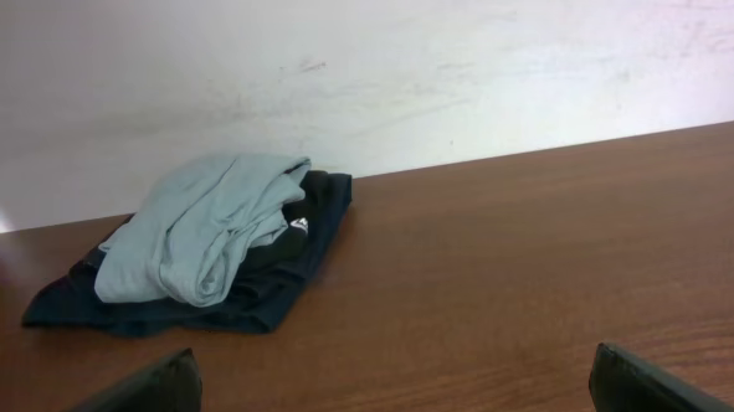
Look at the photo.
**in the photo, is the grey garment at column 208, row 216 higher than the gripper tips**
Yes.

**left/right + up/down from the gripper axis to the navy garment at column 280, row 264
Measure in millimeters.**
The sideways and vertical offset from the gripper's axis to the navy garment at column 280, row 264 is 111 millimeters left and 131 millimeters down.

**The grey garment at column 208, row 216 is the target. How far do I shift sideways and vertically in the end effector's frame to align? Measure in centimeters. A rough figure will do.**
Move the gripper 18 centimeters left and 9 centimeters down.

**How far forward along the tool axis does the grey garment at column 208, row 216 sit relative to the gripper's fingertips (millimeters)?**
Looks like 281 millimeters.

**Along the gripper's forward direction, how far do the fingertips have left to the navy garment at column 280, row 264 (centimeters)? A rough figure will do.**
Still 26 centimeters.

